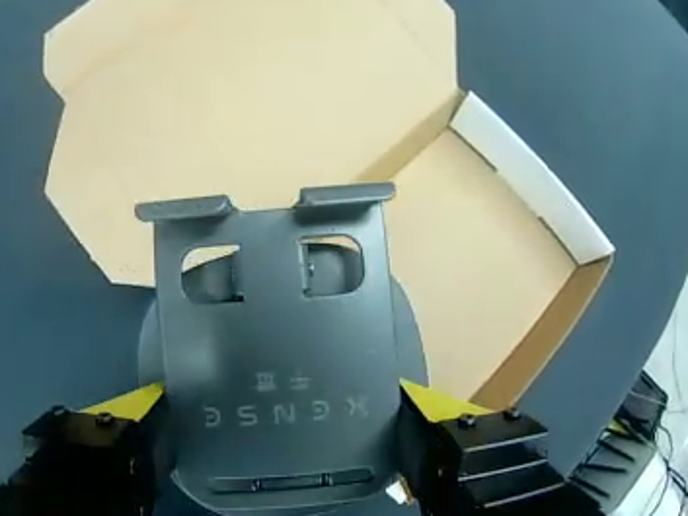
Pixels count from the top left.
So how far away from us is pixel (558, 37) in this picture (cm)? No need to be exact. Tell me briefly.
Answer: From the viewpoint of this photo, pixel (558, 37) is 32 cm away.
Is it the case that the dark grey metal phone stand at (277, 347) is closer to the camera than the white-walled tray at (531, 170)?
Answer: Yes.
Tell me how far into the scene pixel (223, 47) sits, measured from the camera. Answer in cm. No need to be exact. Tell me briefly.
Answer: The estimated depth of pixel (223, 47) from the camera is 20 cm.
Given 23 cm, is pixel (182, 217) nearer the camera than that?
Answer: Yes.
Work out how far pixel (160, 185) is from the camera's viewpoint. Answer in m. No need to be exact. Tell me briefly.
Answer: The camera is separated from pixel (160, 185) by 0.19 m.
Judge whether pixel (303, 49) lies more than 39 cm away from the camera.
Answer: No.
